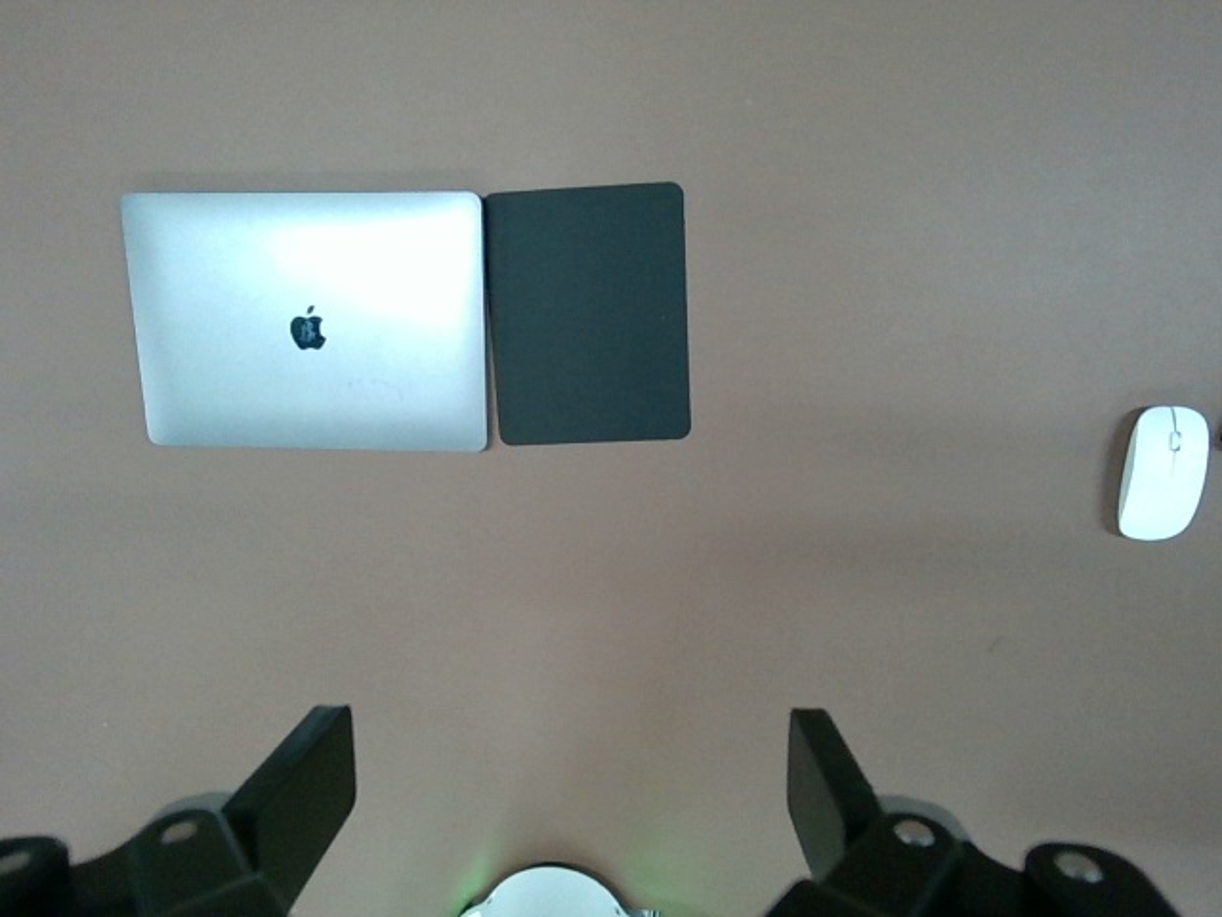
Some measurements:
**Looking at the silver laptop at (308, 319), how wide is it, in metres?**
0.210 metres.

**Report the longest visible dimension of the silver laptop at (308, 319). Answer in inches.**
11.9 inches.

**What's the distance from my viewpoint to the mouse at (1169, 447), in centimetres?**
59.1 centimetres.

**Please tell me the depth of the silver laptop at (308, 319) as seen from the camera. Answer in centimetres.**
61.8 centimetres.

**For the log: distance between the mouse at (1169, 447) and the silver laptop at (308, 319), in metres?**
0.713 metres.

